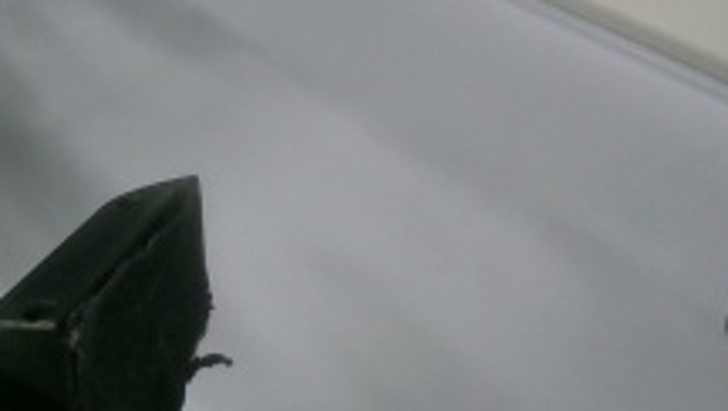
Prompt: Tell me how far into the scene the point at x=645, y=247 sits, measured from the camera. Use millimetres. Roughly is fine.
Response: 209mm

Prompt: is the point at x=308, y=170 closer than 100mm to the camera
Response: nope

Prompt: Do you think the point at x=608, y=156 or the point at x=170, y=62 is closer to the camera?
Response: the point at x=608, y=156

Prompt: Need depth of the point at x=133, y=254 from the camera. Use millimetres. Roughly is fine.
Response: 77mm

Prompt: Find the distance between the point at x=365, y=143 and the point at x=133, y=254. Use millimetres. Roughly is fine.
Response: 176mm

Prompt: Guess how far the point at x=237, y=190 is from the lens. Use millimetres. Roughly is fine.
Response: 247mm

